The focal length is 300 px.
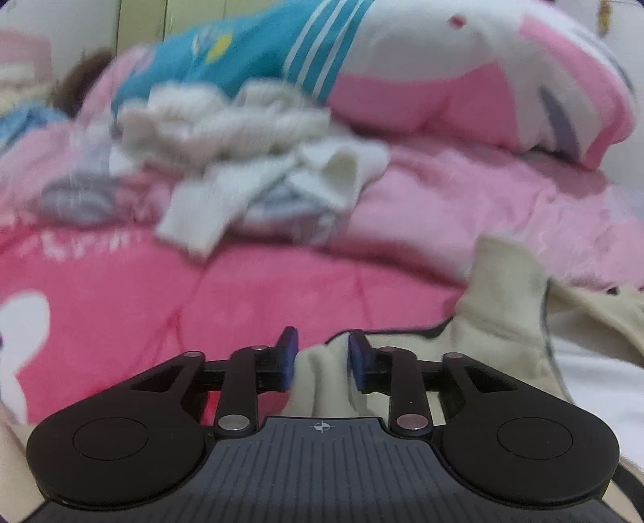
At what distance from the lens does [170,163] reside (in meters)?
0.289

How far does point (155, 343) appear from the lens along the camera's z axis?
0.177 metres

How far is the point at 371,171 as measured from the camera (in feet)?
0.909

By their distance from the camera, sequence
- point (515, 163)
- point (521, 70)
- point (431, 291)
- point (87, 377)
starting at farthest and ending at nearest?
point (515, 163)
point (521, 70)
point (431, 291)
point (87, 377)

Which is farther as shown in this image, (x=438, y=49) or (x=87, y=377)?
(x=438, y=49)

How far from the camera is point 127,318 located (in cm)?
18.9

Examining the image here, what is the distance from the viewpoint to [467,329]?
178 mm

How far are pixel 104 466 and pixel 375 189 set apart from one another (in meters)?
0.279

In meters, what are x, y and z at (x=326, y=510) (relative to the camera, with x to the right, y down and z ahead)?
(0.000, 0.040, 0.036)

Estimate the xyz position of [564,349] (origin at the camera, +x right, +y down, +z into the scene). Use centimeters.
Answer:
(19.8, 7.1, 18.1)

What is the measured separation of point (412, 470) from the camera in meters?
0.045

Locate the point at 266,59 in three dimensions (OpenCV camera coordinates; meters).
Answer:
(-0.079, -0.280, 0.339)

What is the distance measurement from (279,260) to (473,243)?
0.570 feet

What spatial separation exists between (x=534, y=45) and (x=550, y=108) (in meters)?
0.097

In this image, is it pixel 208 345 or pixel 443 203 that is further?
pixel 443 203

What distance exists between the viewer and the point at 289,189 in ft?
0.925

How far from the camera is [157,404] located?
0.061 metres

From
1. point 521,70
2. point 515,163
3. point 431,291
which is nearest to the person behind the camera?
point 431,291

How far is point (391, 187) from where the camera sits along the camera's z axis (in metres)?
0.282

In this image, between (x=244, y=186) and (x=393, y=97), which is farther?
(x=393, y=97)

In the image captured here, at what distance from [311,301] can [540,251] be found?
241mm

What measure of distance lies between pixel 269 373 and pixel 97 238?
306 millimetres

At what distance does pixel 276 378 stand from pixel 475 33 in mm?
434
